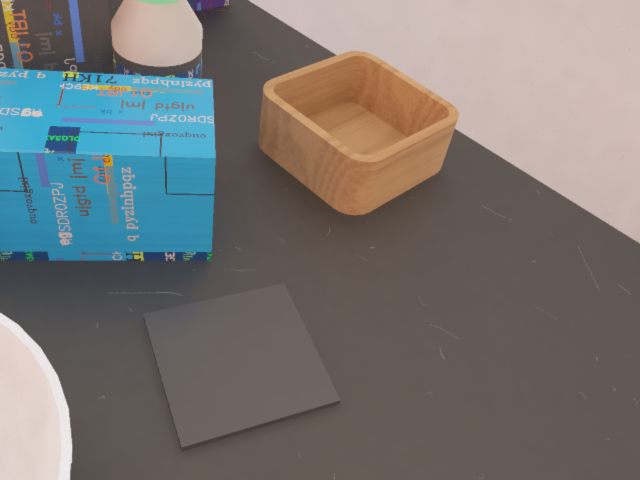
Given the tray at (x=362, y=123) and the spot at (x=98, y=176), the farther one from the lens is the tray at (x=362, y=123).
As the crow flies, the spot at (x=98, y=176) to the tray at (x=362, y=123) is 213 millimeters.
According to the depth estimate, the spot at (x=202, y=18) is 543 millimeters from the camera.
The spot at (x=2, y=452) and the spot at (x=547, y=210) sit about 338 millimeters from each other.
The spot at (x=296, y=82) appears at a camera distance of 425 millimeters.
